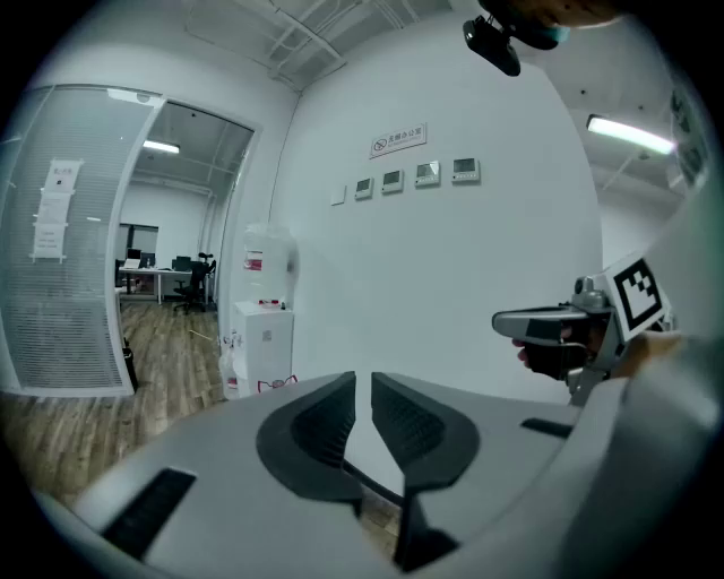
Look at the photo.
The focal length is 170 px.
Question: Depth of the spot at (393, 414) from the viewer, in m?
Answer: About 0.080 metres

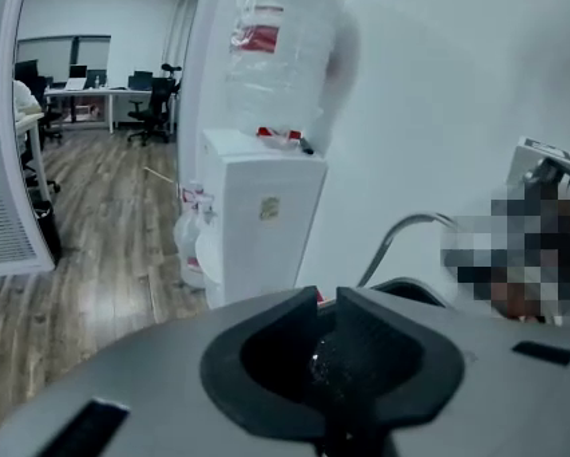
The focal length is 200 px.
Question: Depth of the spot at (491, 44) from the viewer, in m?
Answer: About 0.134 metres

